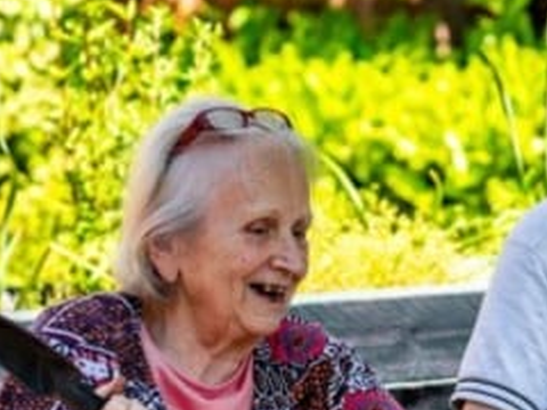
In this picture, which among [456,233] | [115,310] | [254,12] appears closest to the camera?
[115,310]

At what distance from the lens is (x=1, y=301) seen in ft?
23.9

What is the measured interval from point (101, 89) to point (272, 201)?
3.49m

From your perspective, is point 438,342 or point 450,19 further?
point 450,19

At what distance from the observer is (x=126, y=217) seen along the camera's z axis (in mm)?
4637

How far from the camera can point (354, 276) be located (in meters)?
7.48

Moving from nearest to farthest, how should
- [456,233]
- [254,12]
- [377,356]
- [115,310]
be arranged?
1. [115,310]
2. [377,356]
3. [456,233]
4. [254,12]

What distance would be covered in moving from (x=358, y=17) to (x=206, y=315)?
6405 mm

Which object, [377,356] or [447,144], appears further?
[447,144]

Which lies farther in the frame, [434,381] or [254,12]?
[254,12]

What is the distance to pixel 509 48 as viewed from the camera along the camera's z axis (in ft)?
29.2

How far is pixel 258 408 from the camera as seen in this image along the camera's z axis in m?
4.63

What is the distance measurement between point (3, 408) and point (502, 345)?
3.79ft

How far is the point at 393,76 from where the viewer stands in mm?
9119

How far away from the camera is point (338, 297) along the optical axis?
6761mm

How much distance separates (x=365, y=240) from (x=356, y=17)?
11.1ft

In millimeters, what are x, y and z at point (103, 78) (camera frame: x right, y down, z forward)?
(-383, -285, 8033)

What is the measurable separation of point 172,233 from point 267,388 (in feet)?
0.84

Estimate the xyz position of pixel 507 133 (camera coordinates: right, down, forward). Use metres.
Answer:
(0.56, -0.17, 8.47)

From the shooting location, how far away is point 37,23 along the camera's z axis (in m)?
8.70

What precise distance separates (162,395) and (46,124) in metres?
3.79

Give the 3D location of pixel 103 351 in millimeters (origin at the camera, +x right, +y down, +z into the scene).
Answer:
(-214, 185, 4493)

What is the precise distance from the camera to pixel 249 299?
14.9 ft
